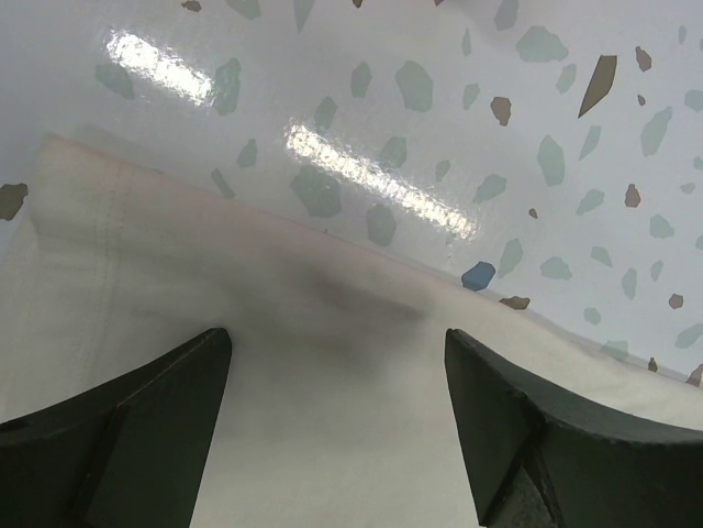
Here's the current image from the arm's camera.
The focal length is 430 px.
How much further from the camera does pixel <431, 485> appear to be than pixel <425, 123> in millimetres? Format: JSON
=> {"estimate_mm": 39}
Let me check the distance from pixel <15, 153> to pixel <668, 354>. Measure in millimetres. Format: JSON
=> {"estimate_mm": 289}
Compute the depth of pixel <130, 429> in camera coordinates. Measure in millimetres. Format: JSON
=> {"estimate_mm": 83}
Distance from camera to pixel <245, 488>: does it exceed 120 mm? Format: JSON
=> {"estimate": true}
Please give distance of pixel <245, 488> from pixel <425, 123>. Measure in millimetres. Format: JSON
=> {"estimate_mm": 154}
